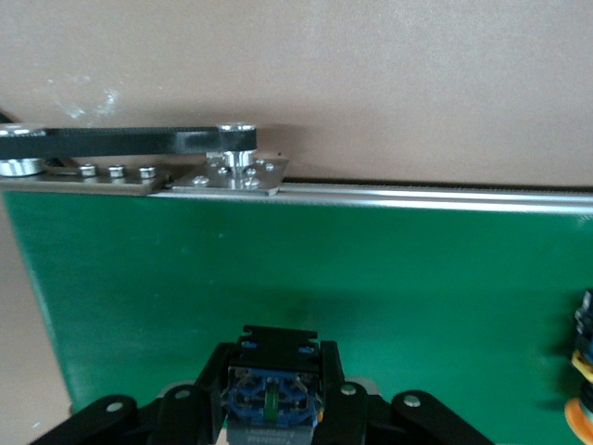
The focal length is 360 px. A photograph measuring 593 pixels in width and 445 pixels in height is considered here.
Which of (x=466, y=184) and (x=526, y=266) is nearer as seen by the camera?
(x=526, y=266)

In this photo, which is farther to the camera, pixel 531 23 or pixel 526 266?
pixel 531 23

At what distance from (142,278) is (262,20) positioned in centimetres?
15.1

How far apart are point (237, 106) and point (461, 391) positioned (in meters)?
0.20

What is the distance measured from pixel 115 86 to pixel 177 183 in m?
0.09

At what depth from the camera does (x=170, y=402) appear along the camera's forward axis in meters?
0.11

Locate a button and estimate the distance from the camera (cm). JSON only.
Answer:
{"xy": [269, 397], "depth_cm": 13.0}

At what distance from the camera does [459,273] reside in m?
0.17

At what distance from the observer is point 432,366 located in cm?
18.9

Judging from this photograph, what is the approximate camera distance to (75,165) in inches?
7.22

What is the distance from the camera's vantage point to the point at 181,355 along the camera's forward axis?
0.20m

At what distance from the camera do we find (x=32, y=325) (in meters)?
0.28

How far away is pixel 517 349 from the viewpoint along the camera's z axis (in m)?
0.18

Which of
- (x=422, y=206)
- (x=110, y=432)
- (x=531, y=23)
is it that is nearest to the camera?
(x=110, y=432)

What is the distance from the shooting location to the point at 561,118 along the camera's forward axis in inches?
8.06

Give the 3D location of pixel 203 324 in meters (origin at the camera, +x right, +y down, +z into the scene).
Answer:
(-0.050, 0.051, 0.187)

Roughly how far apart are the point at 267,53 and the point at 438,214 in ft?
0.42

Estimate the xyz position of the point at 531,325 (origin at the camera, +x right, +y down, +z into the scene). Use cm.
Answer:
(11.6, 4.9, 17.7)
